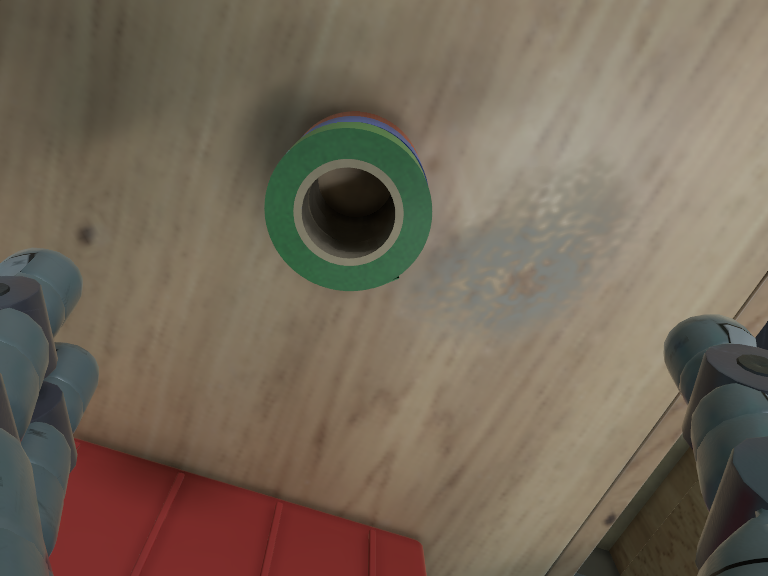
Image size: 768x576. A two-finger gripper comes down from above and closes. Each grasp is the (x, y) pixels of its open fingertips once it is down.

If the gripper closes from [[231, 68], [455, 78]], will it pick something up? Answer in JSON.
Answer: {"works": false, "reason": "slips"}

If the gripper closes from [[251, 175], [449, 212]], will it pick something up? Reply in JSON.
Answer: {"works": true}

